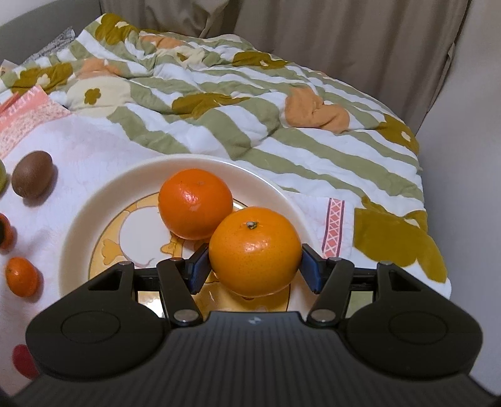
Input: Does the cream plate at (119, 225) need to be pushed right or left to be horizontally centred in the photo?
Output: right
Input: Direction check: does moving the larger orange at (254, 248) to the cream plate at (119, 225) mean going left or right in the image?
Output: left
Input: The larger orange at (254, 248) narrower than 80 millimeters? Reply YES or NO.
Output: YES.
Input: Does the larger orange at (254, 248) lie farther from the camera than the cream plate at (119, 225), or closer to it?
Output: closer
